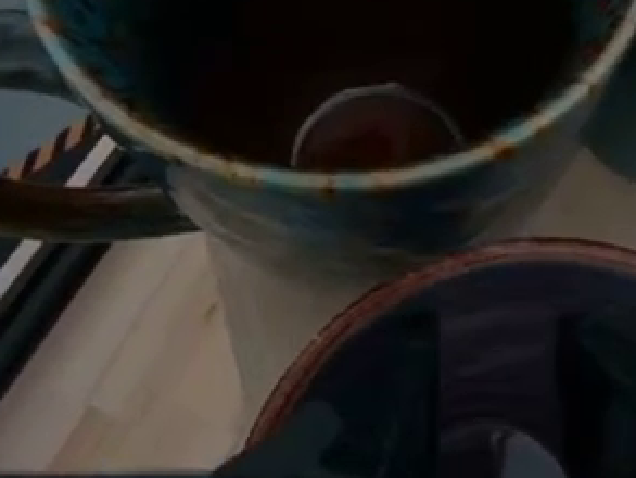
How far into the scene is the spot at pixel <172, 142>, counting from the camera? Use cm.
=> approximately 9.6cm
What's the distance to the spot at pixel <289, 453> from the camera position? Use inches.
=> approximately 2.6in
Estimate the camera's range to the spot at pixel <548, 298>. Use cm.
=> approximately 10.2cm
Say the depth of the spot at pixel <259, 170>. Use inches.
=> approximately 3.7in
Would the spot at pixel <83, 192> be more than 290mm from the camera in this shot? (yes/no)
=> no
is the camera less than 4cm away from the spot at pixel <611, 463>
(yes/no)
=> no
